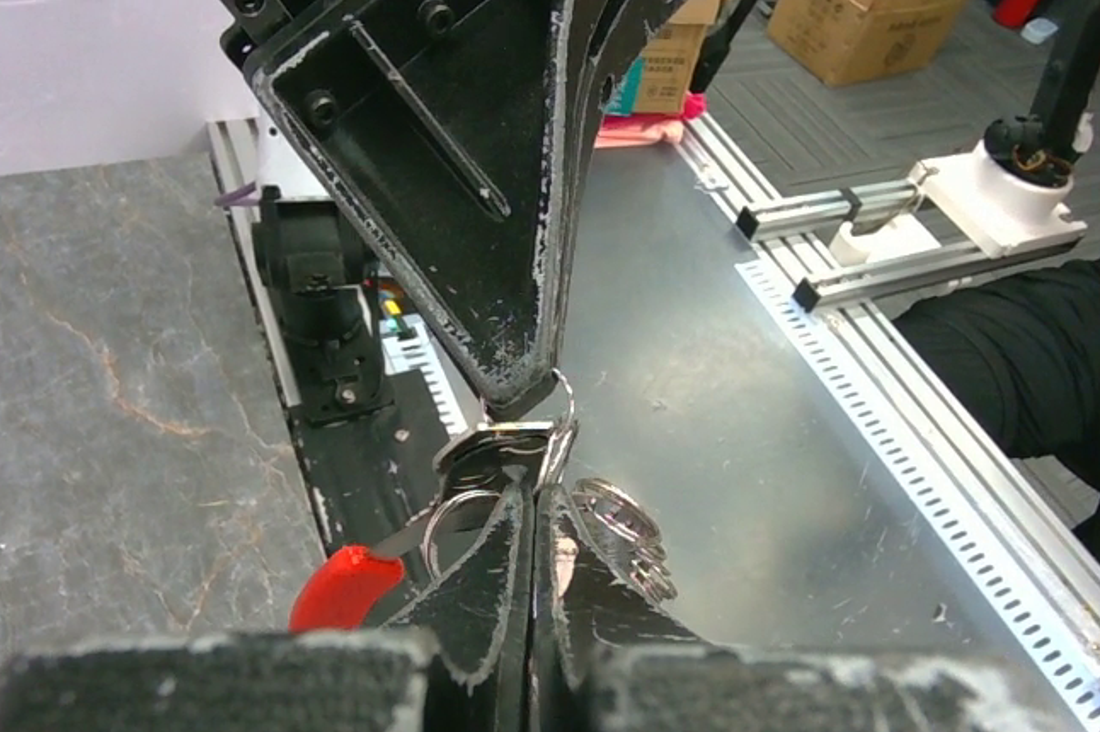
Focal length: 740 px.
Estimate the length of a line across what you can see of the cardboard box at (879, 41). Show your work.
Real size ≈ 65.1 cm
Endpoints: (775, 41), (942, 41)
Apparent size = 942 - 775 = 167 px
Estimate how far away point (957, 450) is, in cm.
66.7
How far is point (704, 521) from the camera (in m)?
0.578
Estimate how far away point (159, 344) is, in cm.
59.2
